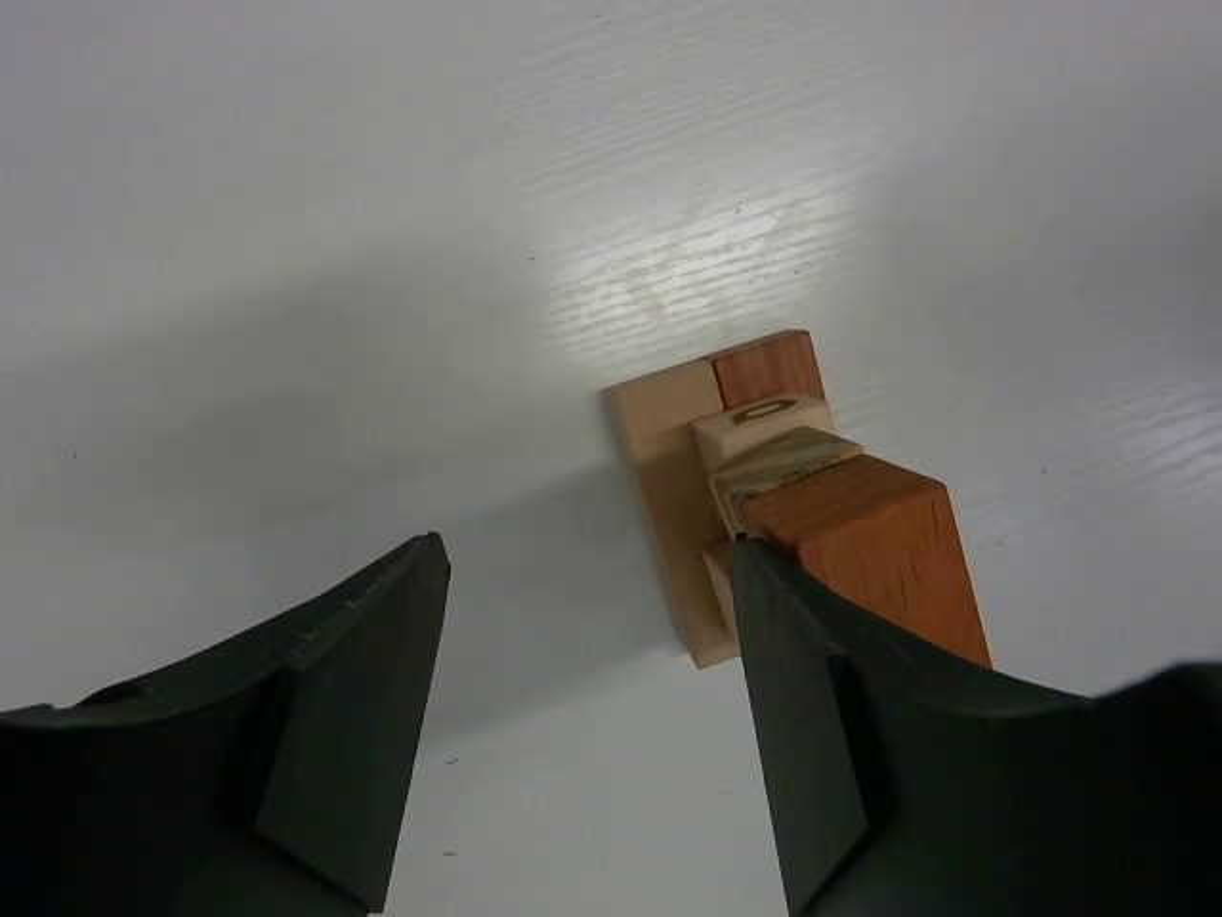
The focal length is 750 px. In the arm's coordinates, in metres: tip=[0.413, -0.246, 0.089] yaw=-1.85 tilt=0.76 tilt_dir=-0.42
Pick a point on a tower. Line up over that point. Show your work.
Tower: pixel (879, 543)
Going straight down, the gripper lands at: (559, 490)
Offset right in the picture ≈ 0.049 m
Offset up in the picture ≈ 0.007 m, after correcting for the viewing angle (in raw pixels, the point is below the landing spot)
Picture right, in the arm's axes = (cos(yaw), sin(yaw)) = (cos(-1.85), sin(-1.85)) = (-0.276, -0.961)
Picture up, in the arm's axes = (-sin(yaw), cos(yaw)) = (0.961, -0.276)
Move = offset right × picture right + offset up × picture up = 0.049 × (-0.276, -0.961) + 0.007 × (0.961, -0.276) = (-0.007, -0.049) m
New position = tip + move = (0.413, -0.246) + (-0.007, -0.049) = (0.406, -0.295) m
Distance to move = √((-0.007)² + (-0.049)²) = 0.049 m
Lined up to begin with (within 0.02 m)? 0.049 ≥ 0.02, so no
